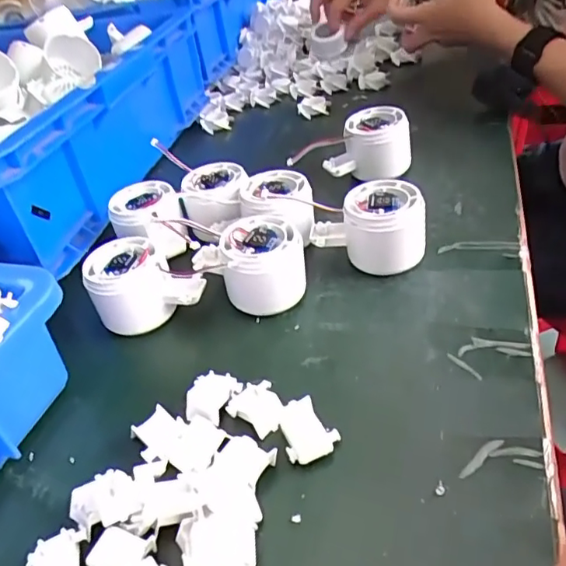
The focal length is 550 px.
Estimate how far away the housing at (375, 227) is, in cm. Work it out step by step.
Edges: (310, 235), (426, 235)
Real span: about 8.6 cm
Span in the image = 426 - 310 = 116 px
Depth = focal length * real span / span in the image = 550 * 8.6 / 116 = 40.8 cm
